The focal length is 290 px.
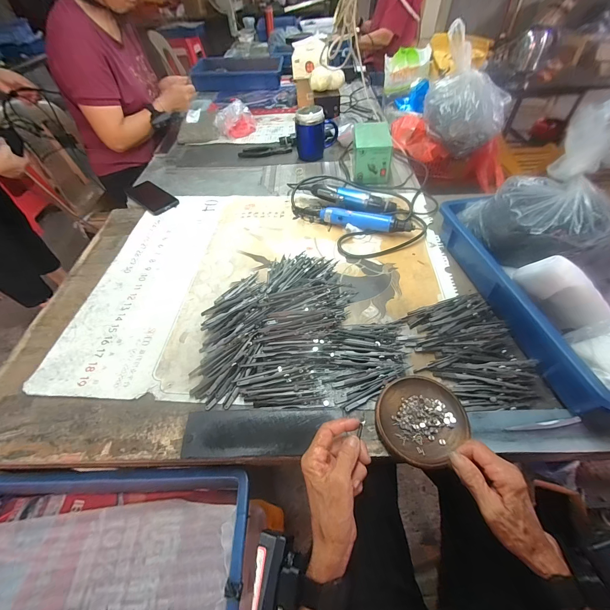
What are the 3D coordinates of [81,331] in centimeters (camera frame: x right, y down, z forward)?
(-40.2, 4.7, 52.1)

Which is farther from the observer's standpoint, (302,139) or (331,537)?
(302,139)

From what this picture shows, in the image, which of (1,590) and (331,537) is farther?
(1,590)

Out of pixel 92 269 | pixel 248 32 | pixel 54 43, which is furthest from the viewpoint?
pixel 248 32

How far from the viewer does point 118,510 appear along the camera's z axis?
439 mm

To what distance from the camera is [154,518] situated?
0.43m

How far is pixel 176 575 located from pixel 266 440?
0.734ft

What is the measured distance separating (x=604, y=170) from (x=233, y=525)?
3.170ft

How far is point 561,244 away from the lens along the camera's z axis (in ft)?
1.36

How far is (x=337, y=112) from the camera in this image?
101.6cm

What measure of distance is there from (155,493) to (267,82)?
1568 millimetres

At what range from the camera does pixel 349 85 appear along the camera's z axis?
4.293 feet

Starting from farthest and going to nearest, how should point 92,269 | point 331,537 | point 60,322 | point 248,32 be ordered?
point 248,32, point 92,269, point 60,322, point 331,537

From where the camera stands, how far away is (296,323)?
468 mm

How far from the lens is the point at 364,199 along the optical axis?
2.254 feet

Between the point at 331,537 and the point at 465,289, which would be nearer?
the point at 331,537

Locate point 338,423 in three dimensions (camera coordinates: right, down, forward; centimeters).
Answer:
(3.8, 13.3, 32.7)

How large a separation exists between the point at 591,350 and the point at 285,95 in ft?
4.67

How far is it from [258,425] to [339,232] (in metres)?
0.45

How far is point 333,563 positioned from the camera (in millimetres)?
261

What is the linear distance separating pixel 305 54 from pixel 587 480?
5.586 feet

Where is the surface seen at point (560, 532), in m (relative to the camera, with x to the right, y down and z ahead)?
(0.701, 0.622, 0.794)

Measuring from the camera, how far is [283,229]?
0.69m
